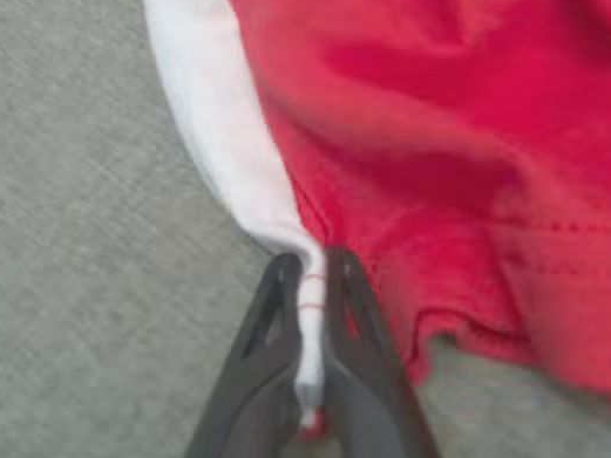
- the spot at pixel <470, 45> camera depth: 3.9 in
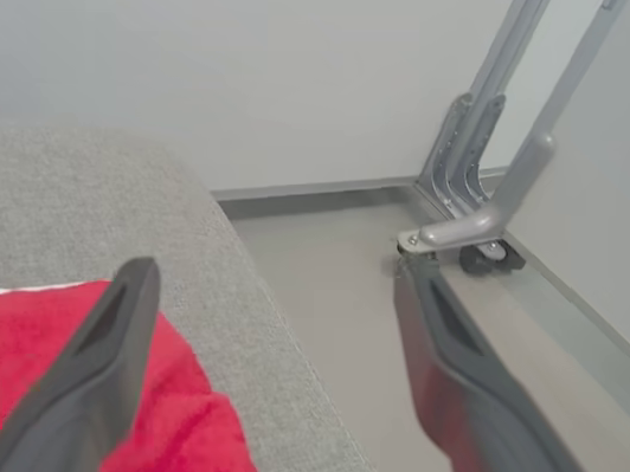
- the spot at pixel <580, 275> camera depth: 31.8 in
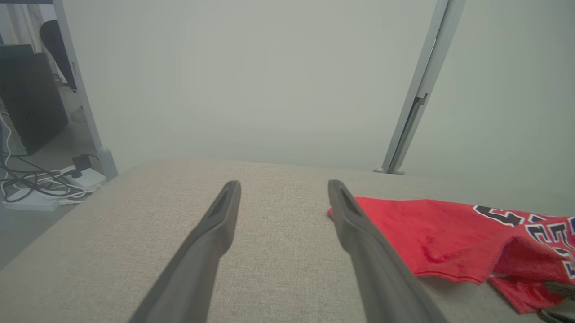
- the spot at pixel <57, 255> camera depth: 9.4 in
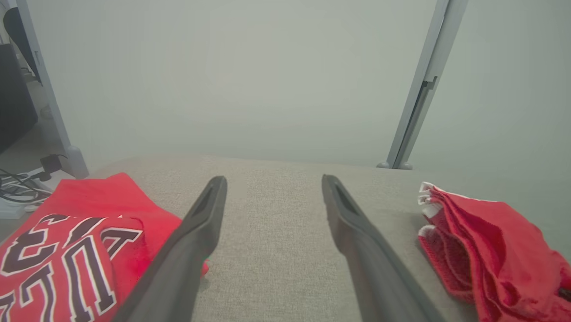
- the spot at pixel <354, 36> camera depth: 23.2 in
